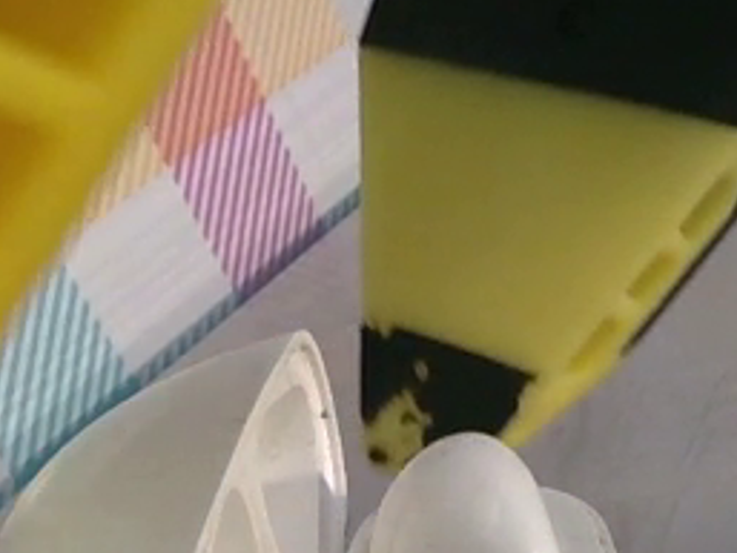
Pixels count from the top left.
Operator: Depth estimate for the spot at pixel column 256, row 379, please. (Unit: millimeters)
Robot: 76 millimeters
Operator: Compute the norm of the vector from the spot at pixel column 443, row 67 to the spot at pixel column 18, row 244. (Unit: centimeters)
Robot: 10.0 centimeters
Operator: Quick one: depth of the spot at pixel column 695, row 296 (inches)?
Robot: 19.6 inches
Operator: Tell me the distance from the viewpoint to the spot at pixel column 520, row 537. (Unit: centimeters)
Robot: 7.5 centimeters
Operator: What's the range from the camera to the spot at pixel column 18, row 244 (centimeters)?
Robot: 6.4 centimeters
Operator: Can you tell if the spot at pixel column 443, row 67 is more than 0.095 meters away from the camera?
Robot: Yep
